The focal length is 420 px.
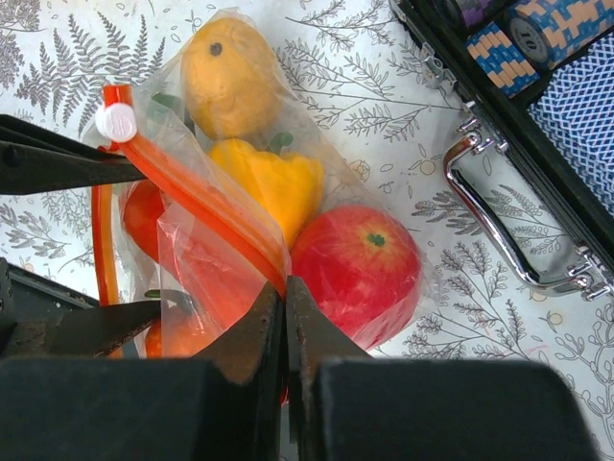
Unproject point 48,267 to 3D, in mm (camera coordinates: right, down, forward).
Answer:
(-229, 33, 354)

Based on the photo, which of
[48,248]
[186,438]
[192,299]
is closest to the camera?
[186,438]

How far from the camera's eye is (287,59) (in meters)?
0.290

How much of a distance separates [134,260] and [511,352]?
0.234m

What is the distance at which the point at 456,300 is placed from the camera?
0.877 feet

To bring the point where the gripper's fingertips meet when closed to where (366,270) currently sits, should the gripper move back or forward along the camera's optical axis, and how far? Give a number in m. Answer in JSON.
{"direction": "forward", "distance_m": 0.056}

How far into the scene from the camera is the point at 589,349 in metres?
0.249

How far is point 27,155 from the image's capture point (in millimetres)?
150

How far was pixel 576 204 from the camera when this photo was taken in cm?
21.3

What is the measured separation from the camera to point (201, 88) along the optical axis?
22.7 centimetres

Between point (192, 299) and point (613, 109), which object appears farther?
point (613, 109)

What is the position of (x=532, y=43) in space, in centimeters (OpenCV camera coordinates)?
(11.6, -9.6, 21.8)

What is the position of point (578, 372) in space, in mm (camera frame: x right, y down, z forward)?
(161, 84, 251)

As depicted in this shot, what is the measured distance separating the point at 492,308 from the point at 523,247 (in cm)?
4.2

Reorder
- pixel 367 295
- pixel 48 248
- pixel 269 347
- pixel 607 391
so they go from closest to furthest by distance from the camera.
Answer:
1. pixel 269 347
2. pixel 367 295
3. pixel 607 391
4. pixel 48 248

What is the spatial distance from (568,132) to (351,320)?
0.152 meters

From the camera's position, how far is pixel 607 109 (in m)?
0.218

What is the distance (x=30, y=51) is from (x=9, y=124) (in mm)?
218

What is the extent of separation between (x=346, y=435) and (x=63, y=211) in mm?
383

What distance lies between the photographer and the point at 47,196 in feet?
1.154

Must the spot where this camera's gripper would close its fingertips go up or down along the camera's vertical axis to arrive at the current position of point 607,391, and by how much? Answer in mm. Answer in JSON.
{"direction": "down", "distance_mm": 74}

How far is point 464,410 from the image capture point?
0.032 meters

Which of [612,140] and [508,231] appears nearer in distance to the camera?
[612,140]

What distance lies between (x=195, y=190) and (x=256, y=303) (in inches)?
2.55

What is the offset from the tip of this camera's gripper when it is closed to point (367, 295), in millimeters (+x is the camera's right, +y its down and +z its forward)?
(37, 11, 53)

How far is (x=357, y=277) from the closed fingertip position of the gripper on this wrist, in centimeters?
6.2

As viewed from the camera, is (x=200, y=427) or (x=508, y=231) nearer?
(x=200, y=427)
